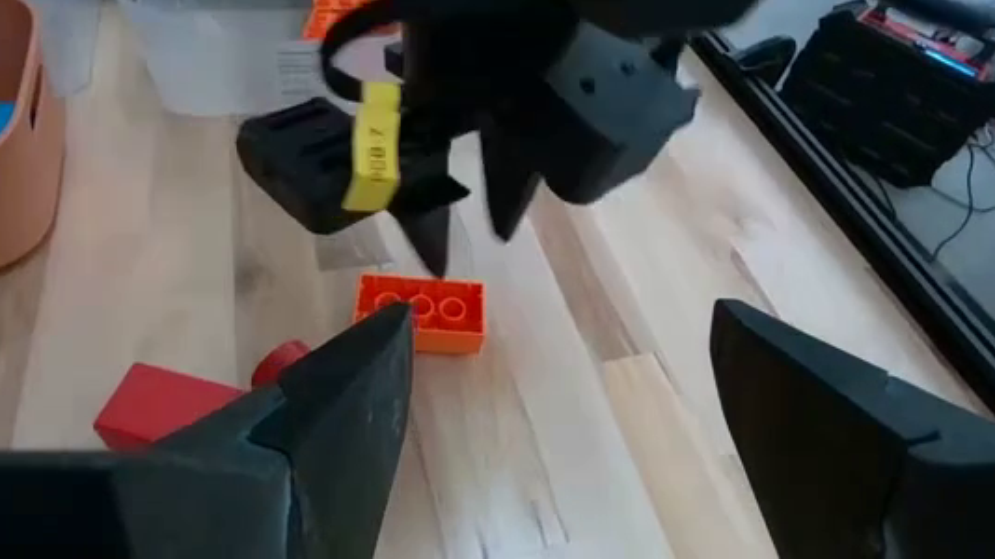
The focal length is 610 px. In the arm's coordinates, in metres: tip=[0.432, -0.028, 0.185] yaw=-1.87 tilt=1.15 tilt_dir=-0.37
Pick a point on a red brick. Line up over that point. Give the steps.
Red brick: pixel (174, 401)
Where the gripper would land: below the picture
Error right in the picture ≈ -0.120 m
Error up in the picture ≈ 0.057 m
Picture right, in the arm's axes = (cos(yaw), sin(yaw)) = (cos(-1.87), sin(-1.87)) = (-0.295, -0.956)
Picture up, in the arm's axes = (-sin(yaw), cos(yaw)) = (0.956, -0.295)
Move = error right × picture right + error up × picture up = -0.120 × (-0.295, -0.956) + 0.057 × (0.956, -0.295) = (0.090, 0.098) m
Goal = tip + move = (0.432, -0.028) + (0.090, 0.098) = (0.522, 0.070) m
Length of the move = √(0.090² + 0.098²) = 0.133 m
Lined up to begin with (within 0.02 m)? 0.133 ≥ 0.02, so no
